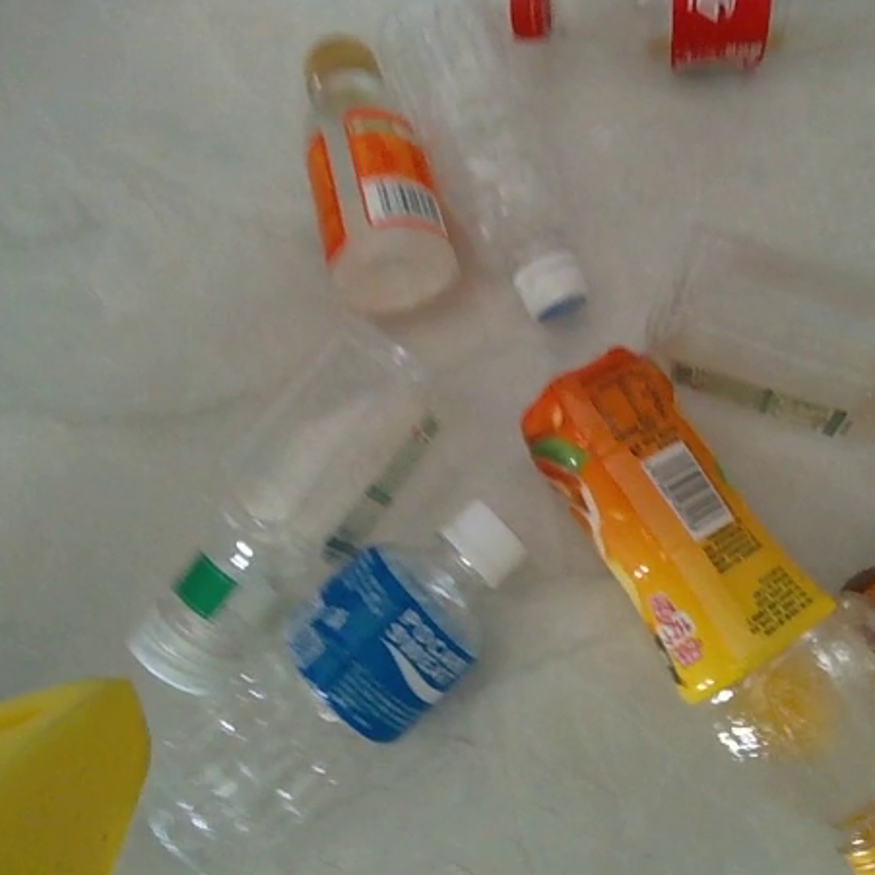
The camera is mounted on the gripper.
In reality, the orange-label bottle at x=720, y=594 is 0.052 metres wide.
The orange-label bottle at x=720, y=594 sits 0.254 metres from the camera.
